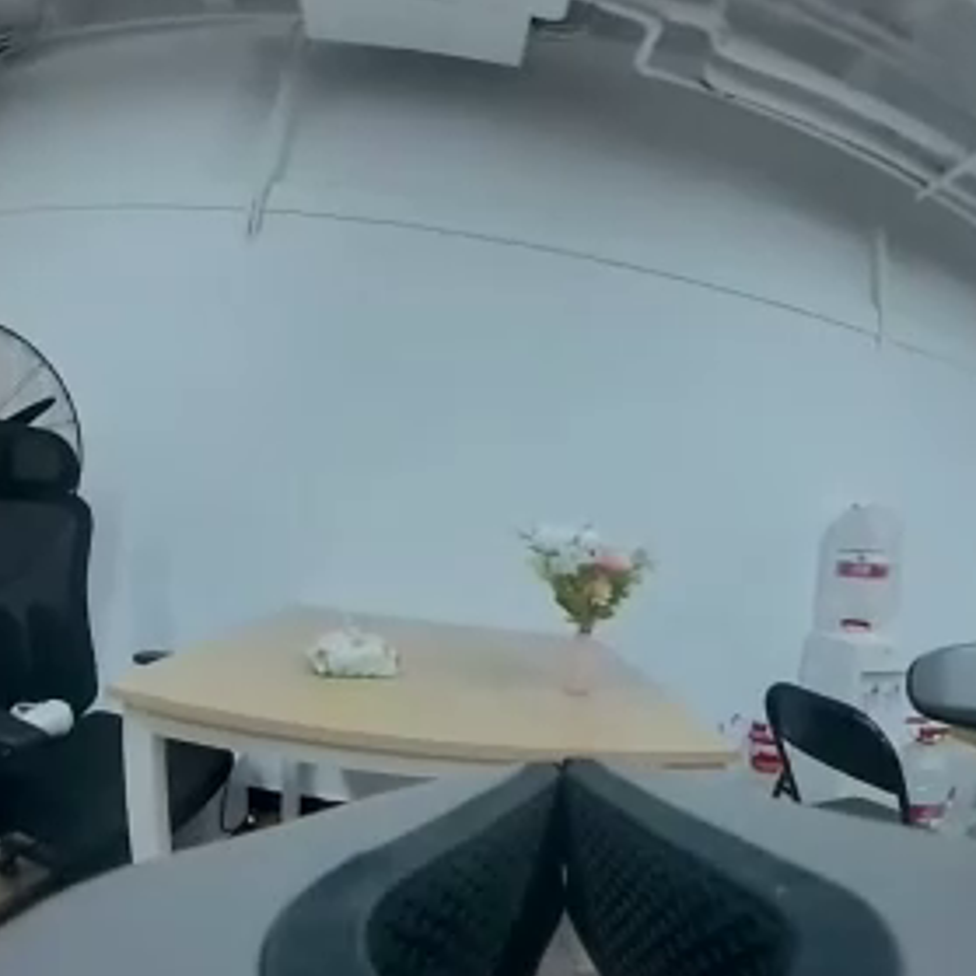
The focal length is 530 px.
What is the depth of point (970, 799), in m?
1.68
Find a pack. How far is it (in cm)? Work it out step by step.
Position in the image: (355, 652)
Endpoints: (309, 652), (397, 652)
Apparent span = 397 - 309 = 88 px
Physical span ≈ 16.2 cm
Distance from the camera = focal length × physical span / apparent span = 530 × 16.2 / 88 = 97.6 cm
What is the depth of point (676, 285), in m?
1.90
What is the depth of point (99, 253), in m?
1.47
